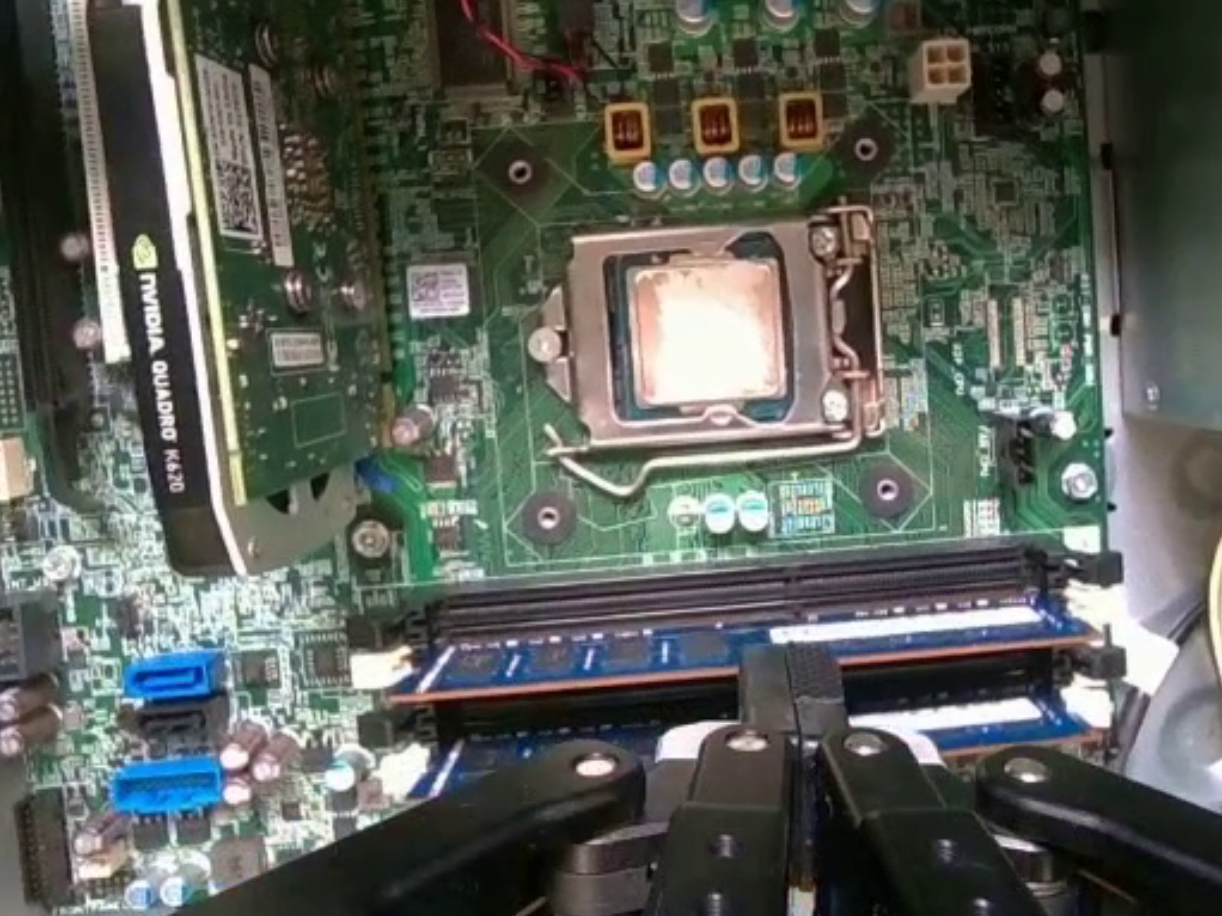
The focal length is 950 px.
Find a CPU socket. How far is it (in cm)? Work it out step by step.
Pixel: (689, 338)
Edge pixels: (545, 368), (878, 330)
Size in pixels = √((878 - 545)² + (368 - 330)²) = 335 px
Physical size ≈ 7.3 cm
Distance = focal length × physical size / size in pixels = 950 × 7.3 / 335 = 20.7 cm
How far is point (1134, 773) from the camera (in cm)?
22.5
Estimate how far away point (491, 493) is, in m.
0.21
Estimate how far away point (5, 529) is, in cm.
20.2
